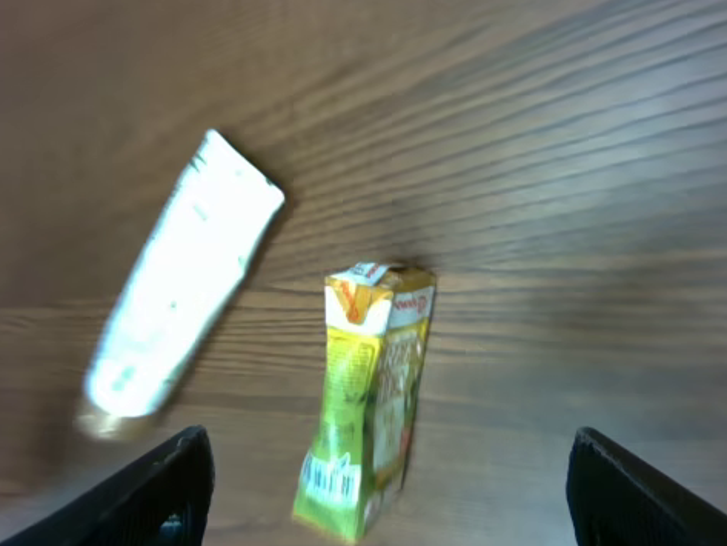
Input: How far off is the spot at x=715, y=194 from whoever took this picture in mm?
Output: 205 mm
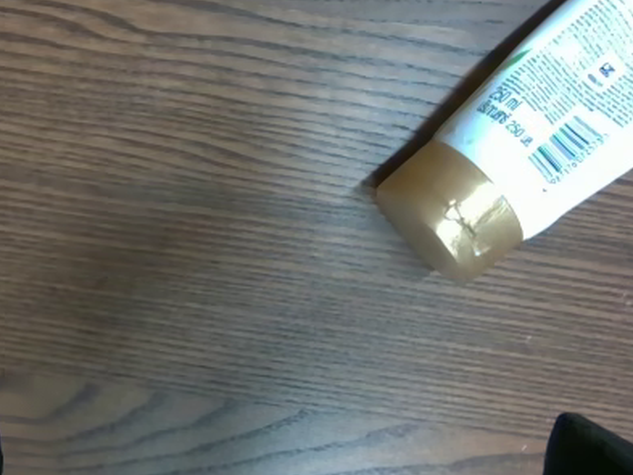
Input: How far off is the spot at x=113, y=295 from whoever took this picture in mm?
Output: 217 mm
